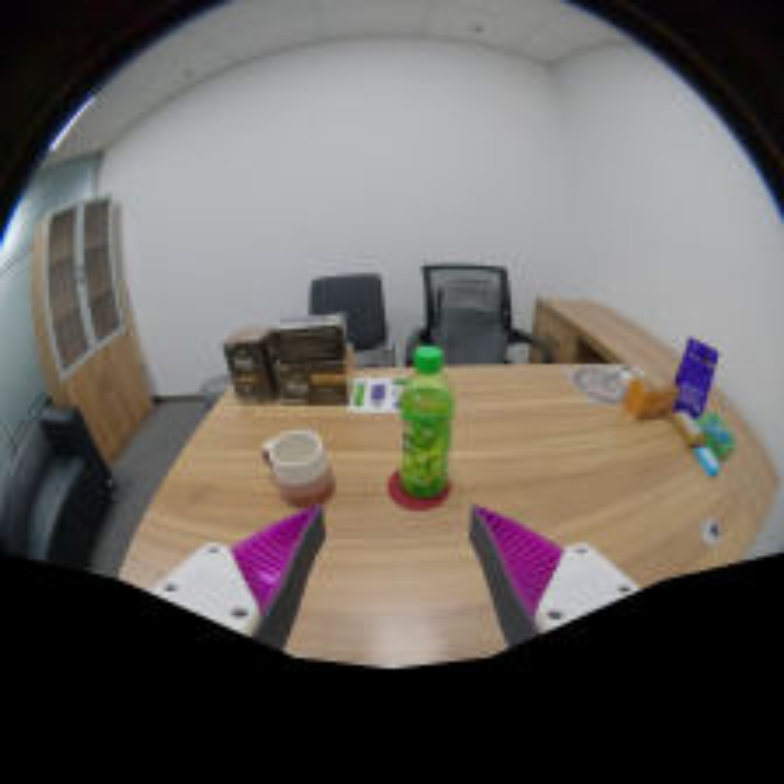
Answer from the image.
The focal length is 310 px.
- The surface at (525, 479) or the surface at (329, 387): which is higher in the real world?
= surface at (329, 387)
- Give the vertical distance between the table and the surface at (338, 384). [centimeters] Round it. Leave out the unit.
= 5
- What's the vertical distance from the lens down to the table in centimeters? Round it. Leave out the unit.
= 34
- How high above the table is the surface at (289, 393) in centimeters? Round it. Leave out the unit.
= 3
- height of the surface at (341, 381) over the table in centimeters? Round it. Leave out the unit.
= 6
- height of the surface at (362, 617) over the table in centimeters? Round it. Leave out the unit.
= 0
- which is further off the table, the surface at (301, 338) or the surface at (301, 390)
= surface at (301, 338)
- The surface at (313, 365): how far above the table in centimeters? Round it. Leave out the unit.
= 9
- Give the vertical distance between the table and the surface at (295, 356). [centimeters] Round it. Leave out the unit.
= 11
